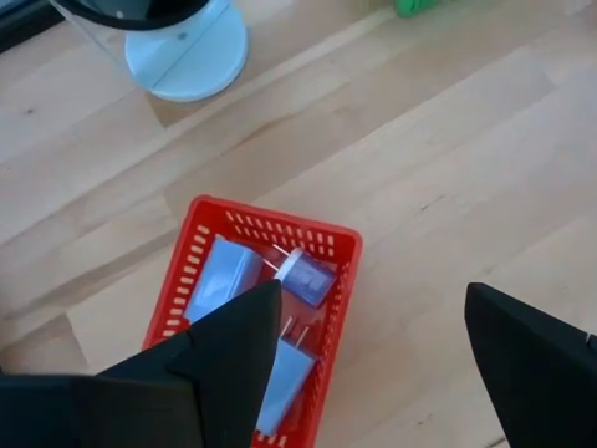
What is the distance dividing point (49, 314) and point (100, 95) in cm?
18.4

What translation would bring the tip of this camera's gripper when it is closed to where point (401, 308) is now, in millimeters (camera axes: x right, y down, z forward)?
(55, 41, 180)

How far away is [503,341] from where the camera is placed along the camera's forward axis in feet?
0.266

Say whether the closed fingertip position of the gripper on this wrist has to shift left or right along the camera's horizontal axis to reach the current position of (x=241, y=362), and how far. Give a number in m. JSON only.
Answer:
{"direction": "left", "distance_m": 0.031}

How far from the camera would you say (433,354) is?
0.913 feet

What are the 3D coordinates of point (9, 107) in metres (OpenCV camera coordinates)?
(-0.248, -0.100, 0.369)

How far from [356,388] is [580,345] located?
0.774 ft

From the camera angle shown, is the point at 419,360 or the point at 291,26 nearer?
the point at 419,360

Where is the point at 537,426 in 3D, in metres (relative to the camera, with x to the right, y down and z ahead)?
(0.044, 0.037, 0.069)

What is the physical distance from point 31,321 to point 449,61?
0.390 m

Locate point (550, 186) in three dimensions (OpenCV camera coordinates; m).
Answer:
(0.194, -0.029, 0.293)

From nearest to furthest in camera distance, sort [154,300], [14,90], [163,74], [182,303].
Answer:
[182,303] → [154,300] → [163,74] → [14,90]

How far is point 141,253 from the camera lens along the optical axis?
0.324 meters

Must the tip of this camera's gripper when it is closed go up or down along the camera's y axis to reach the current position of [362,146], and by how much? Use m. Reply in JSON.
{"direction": "up", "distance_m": 0.082}

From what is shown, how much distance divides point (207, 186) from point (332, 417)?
7.80 inches

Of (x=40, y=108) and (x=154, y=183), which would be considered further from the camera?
(x=40, y=108)

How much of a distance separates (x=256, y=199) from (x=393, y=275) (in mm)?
121

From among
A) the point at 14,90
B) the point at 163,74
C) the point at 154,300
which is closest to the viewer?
the point at 154,300

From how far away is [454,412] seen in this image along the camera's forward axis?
268mm

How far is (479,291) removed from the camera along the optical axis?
9.5 centimetres

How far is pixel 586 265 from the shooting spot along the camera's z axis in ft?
0.907

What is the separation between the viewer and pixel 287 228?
266 millimetres

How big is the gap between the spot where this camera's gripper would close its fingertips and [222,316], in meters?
0.044

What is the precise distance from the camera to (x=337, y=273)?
11.31 inches

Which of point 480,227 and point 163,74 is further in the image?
point 163,74

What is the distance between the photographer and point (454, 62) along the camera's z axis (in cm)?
32.6

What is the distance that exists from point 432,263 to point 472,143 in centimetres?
10.2
